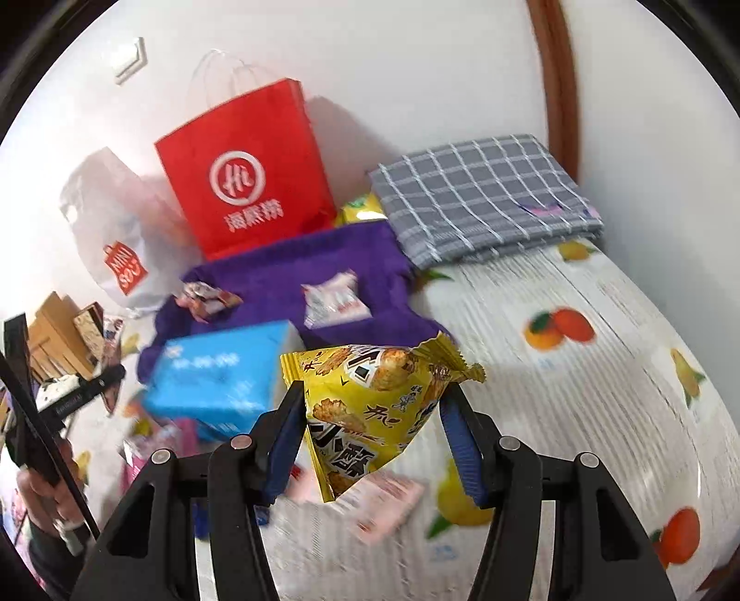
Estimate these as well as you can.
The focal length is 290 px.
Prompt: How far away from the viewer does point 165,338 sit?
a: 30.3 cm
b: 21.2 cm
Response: a

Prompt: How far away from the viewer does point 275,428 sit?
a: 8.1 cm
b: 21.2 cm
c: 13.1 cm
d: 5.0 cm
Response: a

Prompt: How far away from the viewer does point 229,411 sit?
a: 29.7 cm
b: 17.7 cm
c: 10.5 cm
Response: b

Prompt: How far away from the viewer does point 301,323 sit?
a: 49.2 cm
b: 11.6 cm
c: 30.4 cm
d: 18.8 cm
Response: c

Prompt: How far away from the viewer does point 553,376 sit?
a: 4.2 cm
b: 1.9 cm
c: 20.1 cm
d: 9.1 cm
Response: c

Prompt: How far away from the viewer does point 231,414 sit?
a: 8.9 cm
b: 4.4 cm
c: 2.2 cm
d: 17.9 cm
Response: d

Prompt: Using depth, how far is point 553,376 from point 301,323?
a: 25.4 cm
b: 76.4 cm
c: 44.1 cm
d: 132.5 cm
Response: a

